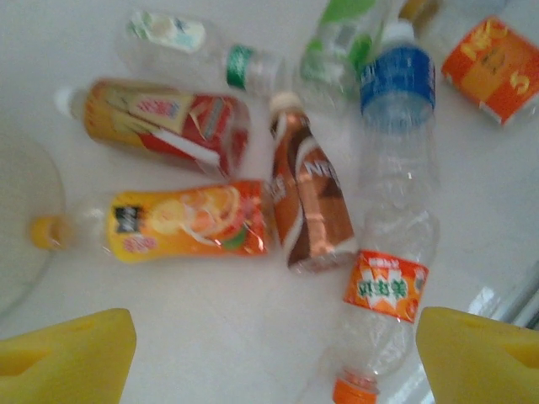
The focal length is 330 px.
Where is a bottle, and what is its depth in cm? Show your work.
Location: (315, 231)
Opposite edges: (272, 191), (335, 173)
Span in pixels = sqrt((335 - 272)^2 + (191 - 173)^2) = 66 px
Real span: about 5.2 cm
Distance = focal length * real span / span in pixels = 330 * 5.2 / 66 = 26.0 cm
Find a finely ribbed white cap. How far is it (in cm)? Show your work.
Location: (283, 100)
Opposite edges: (270, 105), (299, 98)
Span in pixels = sqrt((299 - 270)^2 + (105 - 98)^2) = 30 px
Real span: about 2.7 cm
Distance = focal length * real span / span in pixels = 330 * 2.7 / 30 = 29.7 cm
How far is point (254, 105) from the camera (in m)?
0.34
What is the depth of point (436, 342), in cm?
8.4
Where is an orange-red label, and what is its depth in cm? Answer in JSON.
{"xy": [493, 66], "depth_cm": 27.0}
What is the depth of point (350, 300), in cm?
24.3
